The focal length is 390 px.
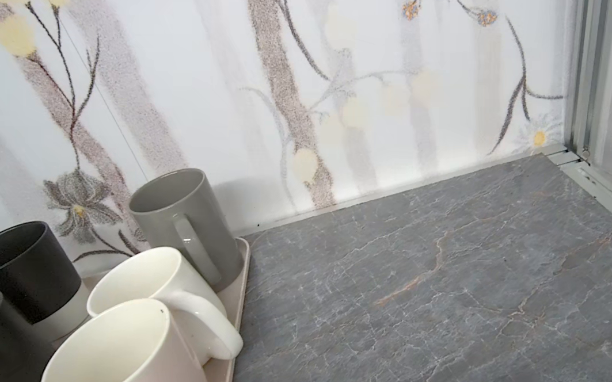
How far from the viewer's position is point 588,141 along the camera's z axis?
0.500 metres

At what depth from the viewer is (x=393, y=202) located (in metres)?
0.503

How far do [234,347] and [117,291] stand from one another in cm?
12.1

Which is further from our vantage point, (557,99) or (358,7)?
(557,99)

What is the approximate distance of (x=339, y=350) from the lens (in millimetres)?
343

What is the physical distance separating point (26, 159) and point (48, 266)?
16.5 cm

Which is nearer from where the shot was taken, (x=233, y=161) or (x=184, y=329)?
(x=184, y=329)

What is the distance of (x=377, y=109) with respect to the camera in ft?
1.718

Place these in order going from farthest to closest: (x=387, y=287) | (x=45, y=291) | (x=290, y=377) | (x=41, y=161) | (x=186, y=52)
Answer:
(x=41, y=161)
(x=186, y=52)
(x=45, y=291)
(x=387, y=287)
(x=290, y=377)

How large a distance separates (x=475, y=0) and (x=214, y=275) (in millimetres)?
426

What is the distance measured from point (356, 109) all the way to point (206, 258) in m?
0.266

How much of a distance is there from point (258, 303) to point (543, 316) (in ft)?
0.924

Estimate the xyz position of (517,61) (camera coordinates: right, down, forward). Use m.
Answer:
(0.287, -0.163, 0.494)

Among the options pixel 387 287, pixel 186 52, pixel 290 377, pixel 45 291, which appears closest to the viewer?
pixel 290 377

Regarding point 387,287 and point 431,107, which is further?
point 431,107

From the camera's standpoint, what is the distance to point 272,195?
22.65 inches

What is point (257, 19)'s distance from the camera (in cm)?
48.3

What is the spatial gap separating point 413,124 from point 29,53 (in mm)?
453

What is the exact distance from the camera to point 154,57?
1.646ft

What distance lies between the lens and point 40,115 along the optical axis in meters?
0.530

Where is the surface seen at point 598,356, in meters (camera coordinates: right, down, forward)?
(0.224, 0.119, 0.258)

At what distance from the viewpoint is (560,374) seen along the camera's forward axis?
0.258 meters

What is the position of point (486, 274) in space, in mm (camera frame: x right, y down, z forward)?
(181, 77, 358)
